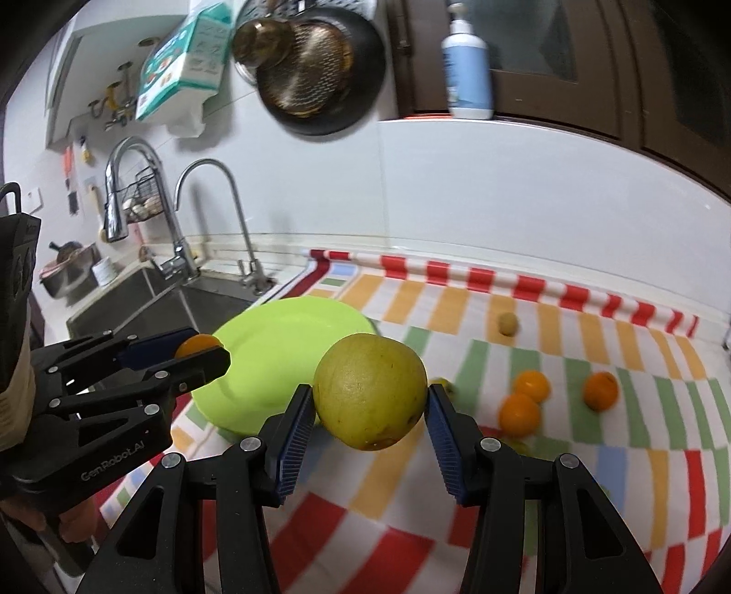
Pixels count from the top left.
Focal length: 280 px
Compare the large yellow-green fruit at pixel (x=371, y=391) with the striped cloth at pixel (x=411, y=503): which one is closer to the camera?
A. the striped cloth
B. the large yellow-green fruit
B

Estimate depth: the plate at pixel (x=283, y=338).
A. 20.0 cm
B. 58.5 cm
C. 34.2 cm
C

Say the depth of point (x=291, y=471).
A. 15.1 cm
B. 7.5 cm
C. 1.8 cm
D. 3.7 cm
B

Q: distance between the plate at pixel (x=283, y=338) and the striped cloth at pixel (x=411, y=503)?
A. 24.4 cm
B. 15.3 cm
A

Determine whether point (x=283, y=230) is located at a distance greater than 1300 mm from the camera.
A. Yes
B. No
B

